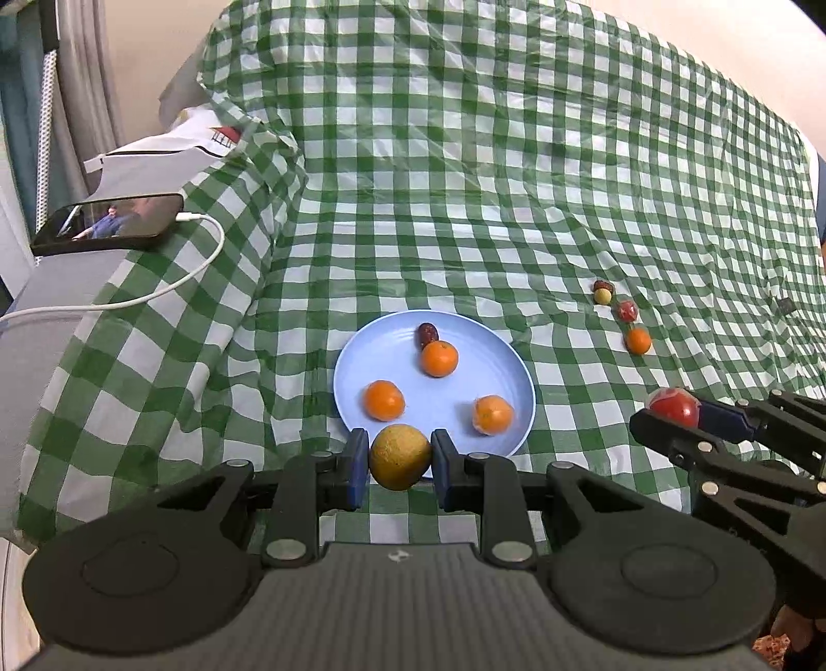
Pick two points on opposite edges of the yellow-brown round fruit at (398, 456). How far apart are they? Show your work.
True size: about 2.3 cm
Edges: (378, 483), (418, 430)
Size in pixels = sqrt((418 - 378)^2 + (483 - 430)^2) = 66 px
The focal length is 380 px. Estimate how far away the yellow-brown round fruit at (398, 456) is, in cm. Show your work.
Depth = focal length * true size / size in pixels = 380 * 2.3 / 66 = 13.2 cm
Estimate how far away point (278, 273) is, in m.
0.48
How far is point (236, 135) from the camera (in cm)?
44.3
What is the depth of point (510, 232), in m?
0.60
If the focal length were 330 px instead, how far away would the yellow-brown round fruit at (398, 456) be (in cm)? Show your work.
Depth = focal length * true size / size in pixels = 330 * 2.3 / 66 = 11.5 cm
